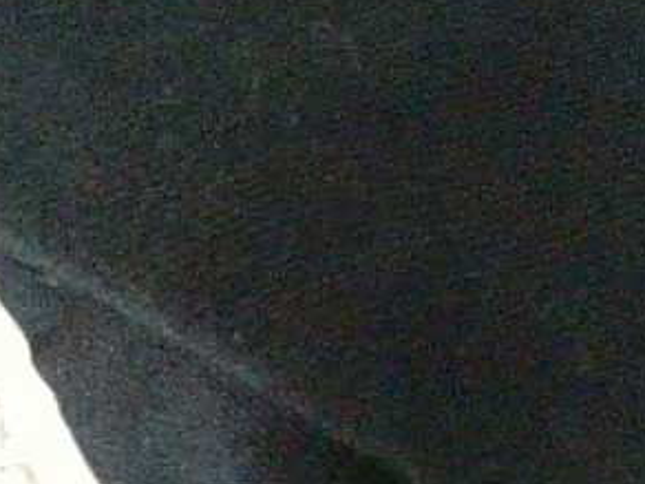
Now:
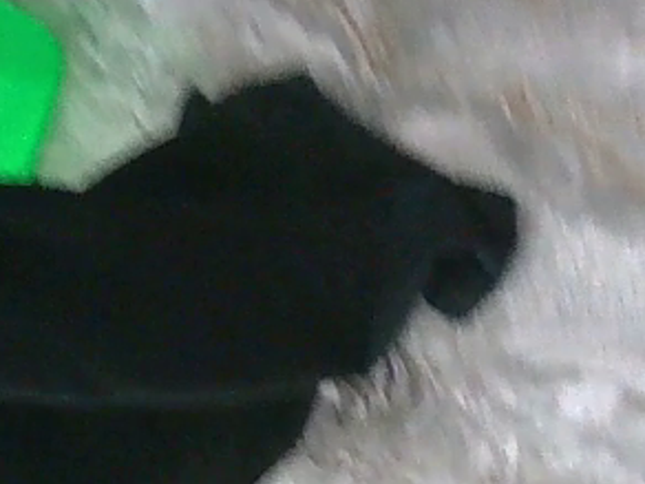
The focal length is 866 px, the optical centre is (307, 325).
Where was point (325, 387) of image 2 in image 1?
hidden
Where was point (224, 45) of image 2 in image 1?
out of view
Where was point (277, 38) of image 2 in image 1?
out of view
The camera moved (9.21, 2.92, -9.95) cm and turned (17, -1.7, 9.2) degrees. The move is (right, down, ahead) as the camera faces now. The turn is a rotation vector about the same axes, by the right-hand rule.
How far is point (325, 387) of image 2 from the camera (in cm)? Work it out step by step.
Same point in image 1: hidden, so can't triangulate
Depth by eye ≈ 40.3 cm
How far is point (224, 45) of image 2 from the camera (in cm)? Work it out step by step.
Same point in image 1: out of view, so can't triangulate
Depth by eye ≈ 47.8 cm
